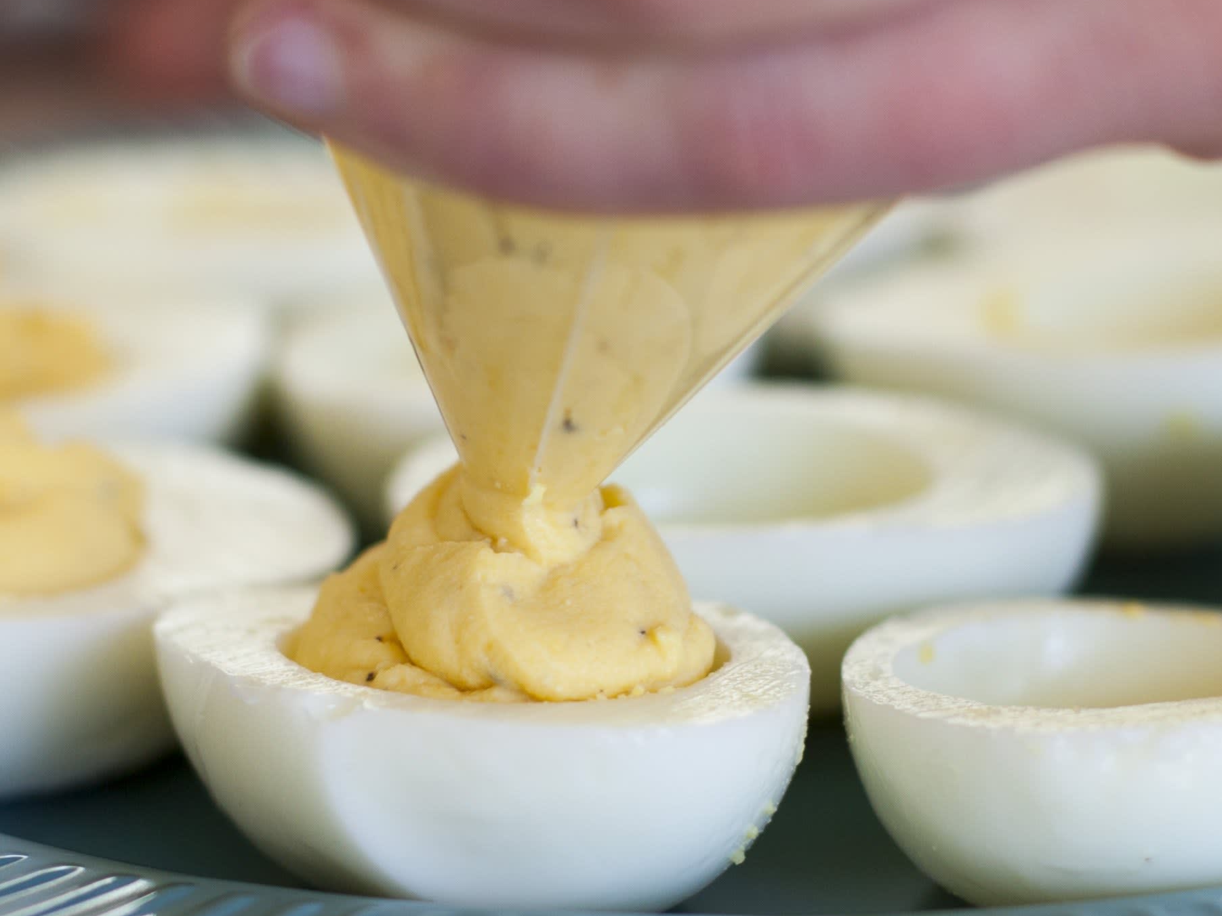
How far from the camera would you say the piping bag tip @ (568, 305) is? 34.0 centimetres
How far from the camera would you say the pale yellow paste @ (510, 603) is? 35.9 centimetres
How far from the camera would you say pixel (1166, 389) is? 44.5 centimetres
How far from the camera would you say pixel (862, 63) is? 31.1 centimetres
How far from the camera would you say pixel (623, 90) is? 31.1 centimetres
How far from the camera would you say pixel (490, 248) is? 33.8 centimetres
